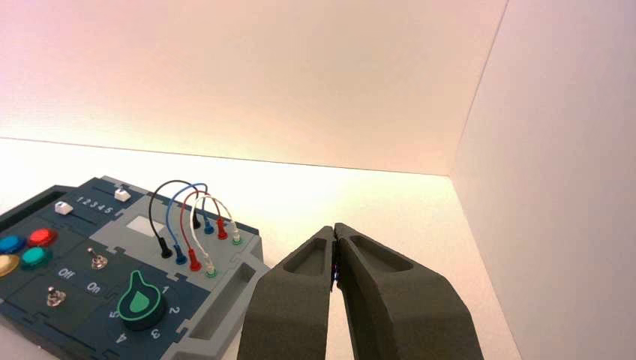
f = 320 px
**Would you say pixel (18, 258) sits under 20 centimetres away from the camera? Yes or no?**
no

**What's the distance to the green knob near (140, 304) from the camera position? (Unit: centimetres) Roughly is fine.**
33

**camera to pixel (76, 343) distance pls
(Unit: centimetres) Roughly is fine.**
31

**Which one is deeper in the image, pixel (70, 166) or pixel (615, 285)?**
pixel (70, 166)

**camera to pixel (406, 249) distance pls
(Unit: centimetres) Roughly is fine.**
54

